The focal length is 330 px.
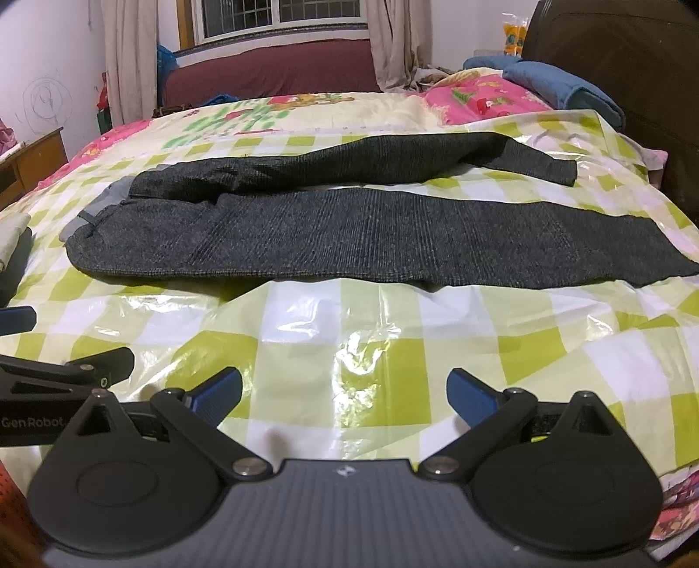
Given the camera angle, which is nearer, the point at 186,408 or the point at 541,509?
the point at 541,509

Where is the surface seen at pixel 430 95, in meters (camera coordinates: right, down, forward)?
(0.254, -0.606, 0.828)

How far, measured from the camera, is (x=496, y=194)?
38.9cm

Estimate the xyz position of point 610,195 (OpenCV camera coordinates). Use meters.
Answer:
(0.434, -0.163, 0.382)

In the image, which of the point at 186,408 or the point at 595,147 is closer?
the point at 186,408

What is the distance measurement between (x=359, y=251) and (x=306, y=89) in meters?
2.069

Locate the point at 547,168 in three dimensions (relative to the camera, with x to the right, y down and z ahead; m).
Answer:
(0.341, -0.214, 0.444)

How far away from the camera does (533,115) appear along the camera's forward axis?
0.552 m

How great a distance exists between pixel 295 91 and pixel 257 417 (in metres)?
2.224

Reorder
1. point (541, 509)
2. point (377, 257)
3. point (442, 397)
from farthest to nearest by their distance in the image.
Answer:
point (377, 257), point (442, 397), point (541, 509)

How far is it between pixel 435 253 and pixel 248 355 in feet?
0.619

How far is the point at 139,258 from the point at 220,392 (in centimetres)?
26.7

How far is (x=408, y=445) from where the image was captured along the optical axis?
15.1cm

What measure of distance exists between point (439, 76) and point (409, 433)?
2.141 m

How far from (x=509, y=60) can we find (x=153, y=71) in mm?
2319

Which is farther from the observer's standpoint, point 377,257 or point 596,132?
point 596,132

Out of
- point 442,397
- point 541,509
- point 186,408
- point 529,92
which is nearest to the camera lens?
point 541,509

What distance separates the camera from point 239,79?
70.35 inches

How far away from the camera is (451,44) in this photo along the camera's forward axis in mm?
1695

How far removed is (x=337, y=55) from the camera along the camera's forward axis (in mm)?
1722

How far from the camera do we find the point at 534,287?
0.250m

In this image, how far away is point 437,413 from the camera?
179mm

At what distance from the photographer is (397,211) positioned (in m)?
0.339
